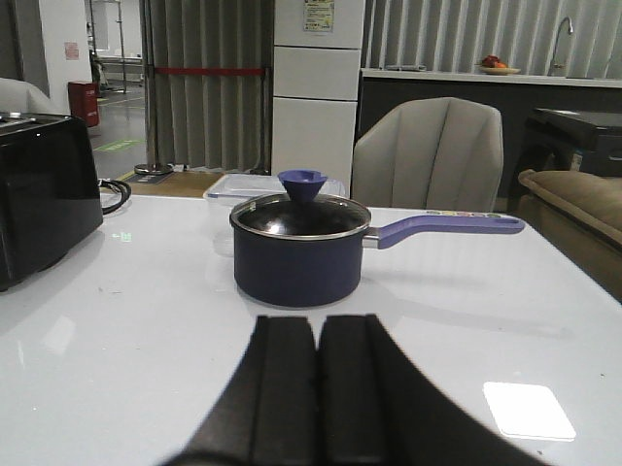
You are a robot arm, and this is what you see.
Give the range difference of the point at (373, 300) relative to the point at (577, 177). -94.5 cm
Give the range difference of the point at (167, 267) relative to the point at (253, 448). 56.3 cm
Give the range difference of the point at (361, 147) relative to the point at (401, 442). 153.4 cm
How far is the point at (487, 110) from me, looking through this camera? 151.4 cm
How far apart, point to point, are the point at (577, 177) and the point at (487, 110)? 35.5 cm
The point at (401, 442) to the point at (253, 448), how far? 2.3 cm
